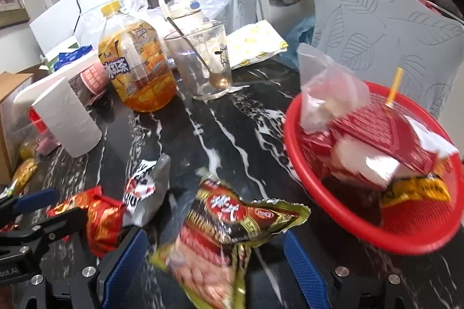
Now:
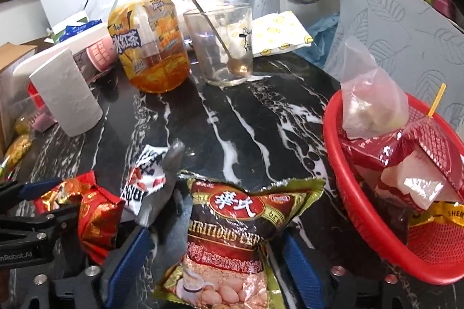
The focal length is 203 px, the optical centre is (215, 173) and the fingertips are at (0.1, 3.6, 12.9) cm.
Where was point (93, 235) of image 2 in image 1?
[102, 236]
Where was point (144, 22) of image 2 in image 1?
[131, 47]
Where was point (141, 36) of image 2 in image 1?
[129, 62]
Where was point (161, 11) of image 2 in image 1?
[144, 38]
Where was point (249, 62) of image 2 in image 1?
[228, 75]
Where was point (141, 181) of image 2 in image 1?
[137, 190]
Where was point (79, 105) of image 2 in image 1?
[80, 128]
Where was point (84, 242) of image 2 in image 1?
[95, 243]
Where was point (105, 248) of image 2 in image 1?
[113, 245]
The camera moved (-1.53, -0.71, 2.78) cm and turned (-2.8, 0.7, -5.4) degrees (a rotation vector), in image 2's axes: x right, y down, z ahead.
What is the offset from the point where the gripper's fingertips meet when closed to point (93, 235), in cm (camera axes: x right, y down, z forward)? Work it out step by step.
Same point in image 1: (102, 236)
Lens distortion: too large to triangulate
Depth by eye ~ 11.8 cm
Right of the camera ~ -8.5 cm
Down from the camera ~ 4.3 cm
Offset = (right, down, depth) - fingertips = (-8.5, 4.3, 11.8) - (0.1, 3.6, 12.9) = (-8.6, 0.7, -1.1) cm
Would the fingertips close on that exact spot? no
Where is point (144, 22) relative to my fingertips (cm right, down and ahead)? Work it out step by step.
Same point in image 1: (131, 47)
Lens distortion: too large to triangulate
Depth by eye ~ 18.1 cm
Right of the camera ~ -8.4 cm
Down from the camera ~ -18.0 cm
Offset = (right, down, depth) - fingertips = (-8.4, -18.0, 18.1) - (0.1, 3.6, 12.9) = (-8.5, -21.6, 5.2) cm
Would the fingertips close on that exact spot? no
